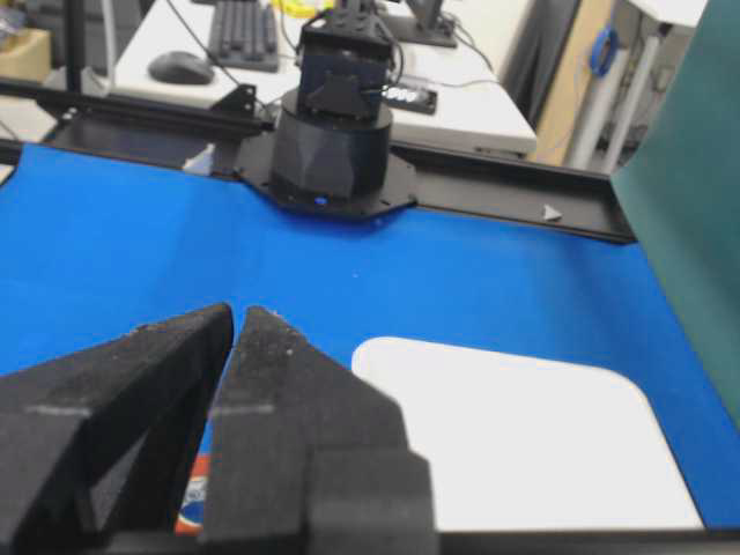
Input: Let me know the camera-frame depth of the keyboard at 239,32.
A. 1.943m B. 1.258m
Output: B
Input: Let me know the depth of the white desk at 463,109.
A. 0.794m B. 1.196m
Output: B
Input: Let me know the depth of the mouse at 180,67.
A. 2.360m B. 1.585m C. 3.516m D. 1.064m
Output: D
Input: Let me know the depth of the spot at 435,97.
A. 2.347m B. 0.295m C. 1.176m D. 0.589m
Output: C
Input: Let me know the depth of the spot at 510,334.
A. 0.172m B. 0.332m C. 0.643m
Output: C
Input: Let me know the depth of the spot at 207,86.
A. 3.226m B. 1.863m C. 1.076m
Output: C
